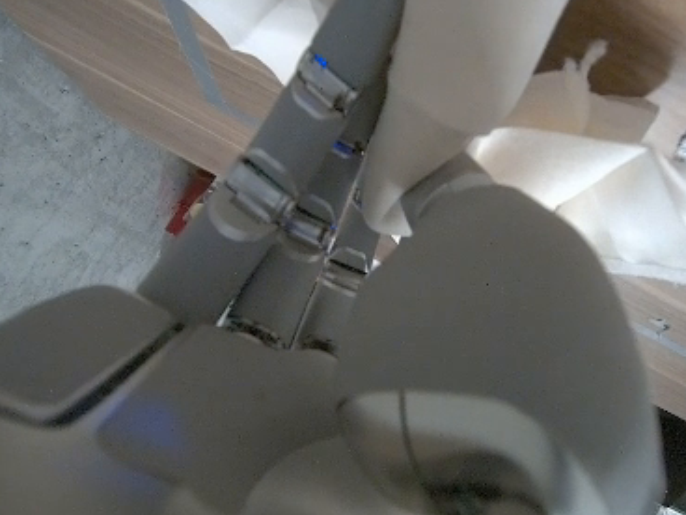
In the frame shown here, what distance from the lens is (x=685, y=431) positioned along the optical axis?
868mm

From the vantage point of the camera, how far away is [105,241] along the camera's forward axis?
2.531 feet

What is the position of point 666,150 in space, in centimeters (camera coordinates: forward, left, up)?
(16.1, -13.9, 4.3)

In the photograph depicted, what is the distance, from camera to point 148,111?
48.1 centimetres

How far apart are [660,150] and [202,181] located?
89.8cm

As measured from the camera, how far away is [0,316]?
0.619m

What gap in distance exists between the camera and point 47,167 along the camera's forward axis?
56.8cm

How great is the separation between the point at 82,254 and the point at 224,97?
51.4 centimetres

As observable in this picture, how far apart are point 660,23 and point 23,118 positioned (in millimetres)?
593

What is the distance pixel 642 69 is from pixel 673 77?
0.011 m

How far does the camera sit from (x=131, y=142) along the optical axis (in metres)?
0.707

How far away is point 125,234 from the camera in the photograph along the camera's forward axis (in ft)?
2.708

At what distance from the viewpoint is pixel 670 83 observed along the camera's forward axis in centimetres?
13.4

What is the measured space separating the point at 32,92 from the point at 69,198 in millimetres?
171

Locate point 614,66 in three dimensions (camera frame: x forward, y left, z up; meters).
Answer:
(0.141, -0.101, 0.066)

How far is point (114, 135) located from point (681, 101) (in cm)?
70.2

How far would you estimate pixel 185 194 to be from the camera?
96.3cm

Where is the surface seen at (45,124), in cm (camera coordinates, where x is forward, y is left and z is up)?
(53.3, 34.5, 14.6)
